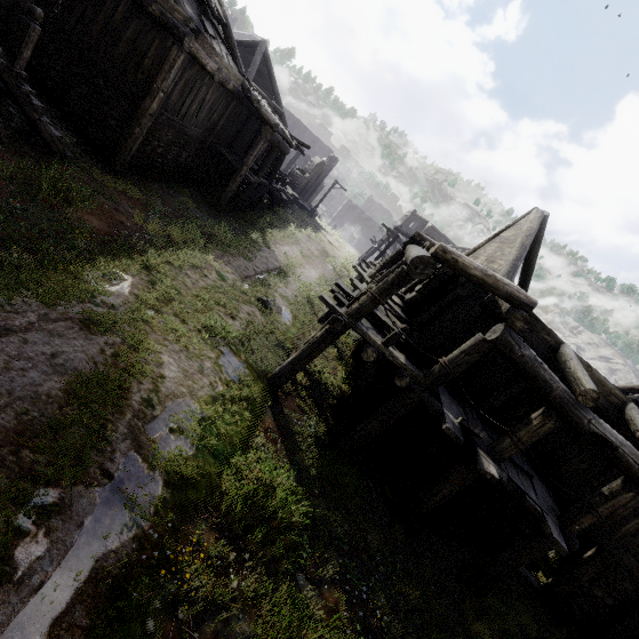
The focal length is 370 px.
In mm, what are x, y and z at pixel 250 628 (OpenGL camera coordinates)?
(-892, -4020, -4882)

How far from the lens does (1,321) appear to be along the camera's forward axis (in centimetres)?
532

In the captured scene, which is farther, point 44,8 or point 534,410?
point 44,8

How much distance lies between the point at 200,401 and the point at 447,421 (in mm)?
5093

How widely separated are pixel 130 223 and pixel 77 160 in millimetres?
2792

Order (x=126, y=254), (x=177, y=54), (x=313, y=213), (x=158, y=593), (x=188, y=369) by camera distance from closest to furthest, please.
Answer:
(x=158, y=593)
(x=188, y=369)
(x=126, y=254)
(x=177, y=54)
(x=313, y=213)

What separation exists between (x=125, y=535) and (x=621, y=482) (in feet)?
32.1

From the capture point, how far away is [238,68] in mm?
15778

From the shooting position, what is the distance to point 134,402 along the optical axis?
587cm

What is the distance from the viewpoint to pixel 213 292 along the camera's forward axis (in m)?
10.9

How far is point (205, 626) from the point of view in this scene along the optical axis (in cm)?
441

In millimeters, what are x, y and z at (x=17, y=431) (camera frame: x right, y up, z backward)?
(-3578, -1322, -4404)

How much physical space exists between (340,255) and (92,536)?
96.5 feet

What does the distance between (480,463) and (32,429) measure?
7.86 m

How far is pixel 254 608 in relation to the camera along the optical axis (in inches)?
202

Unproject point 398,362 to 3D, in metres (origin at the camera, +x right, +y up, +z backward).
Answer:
(1.83, -0.99, -8.47)

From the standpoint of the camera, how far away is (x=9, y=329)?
5312 millimetres

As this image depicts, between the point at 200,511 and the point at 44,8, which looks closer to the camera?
the point at 200,511

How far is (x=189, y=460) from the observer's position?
226 inches

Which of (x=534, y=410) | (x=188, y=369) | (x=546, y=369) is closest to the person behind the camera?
(x=188, y=369)

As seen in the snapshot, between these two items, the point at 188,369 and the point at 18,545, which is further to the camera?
the point at 188,369

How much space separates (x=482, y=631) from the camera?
796cm

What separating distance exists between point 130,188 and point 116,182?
554mm
